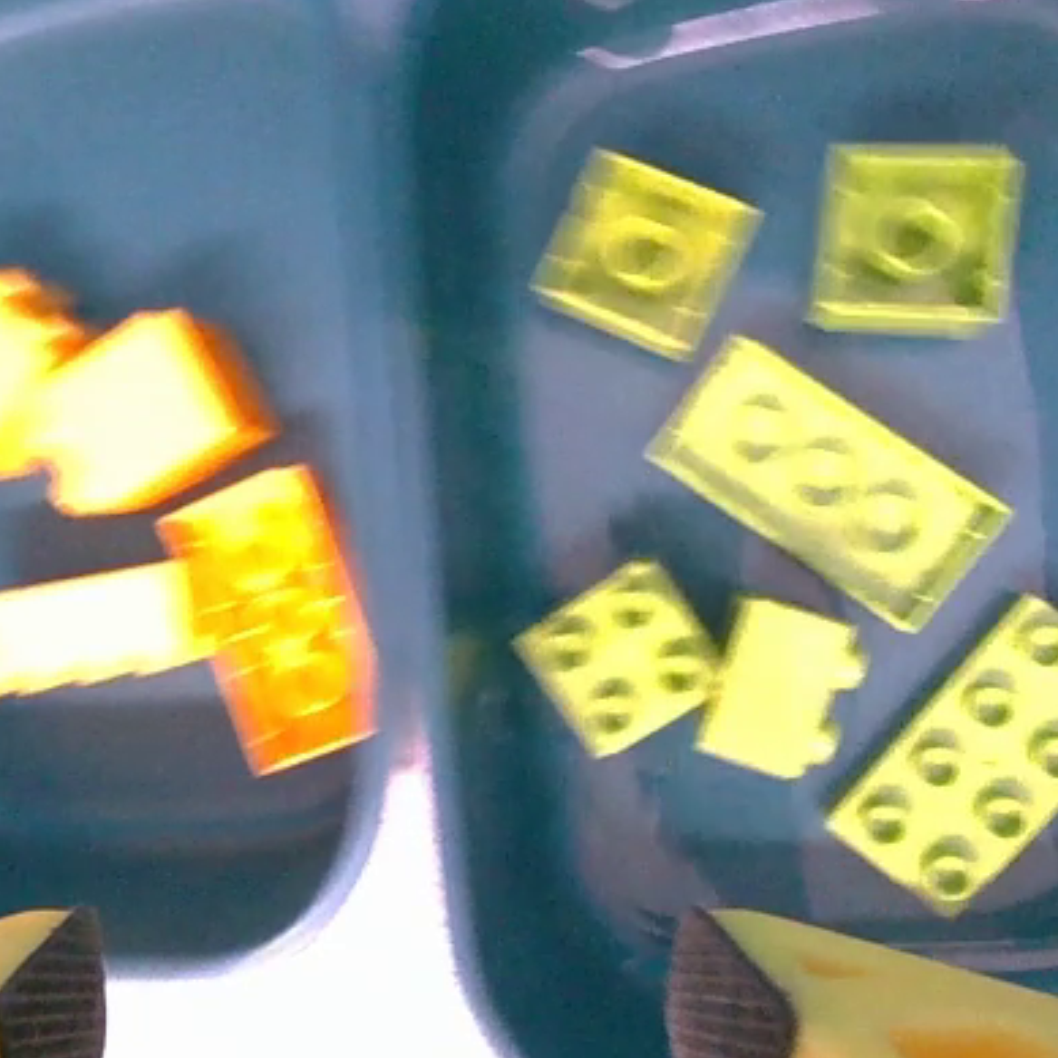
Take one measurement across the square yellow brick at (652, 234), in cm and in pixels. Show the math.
True size ≈ 3.4 cm
Edge pixels: (609, 332), (678, 178)
Size in the image = √((678 - 609)² + (332 - 178)²) = 169 px
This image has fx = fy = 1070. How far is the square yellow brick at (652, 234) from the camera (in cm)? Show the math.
Distance from the camera = focal length × true size / size in the image = 1070 × 3.4 / 169 = 21.5 cm
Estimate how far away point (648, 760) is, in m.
0.244
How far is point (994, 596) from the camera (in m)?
0.222
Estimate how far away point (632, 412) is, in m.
0.241
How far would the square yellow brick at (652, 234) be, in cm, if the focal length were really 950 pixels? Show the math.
Distance from the camera = focal length × true size / size in the image = 950 × 3.4 / 169 = 19.1 cm
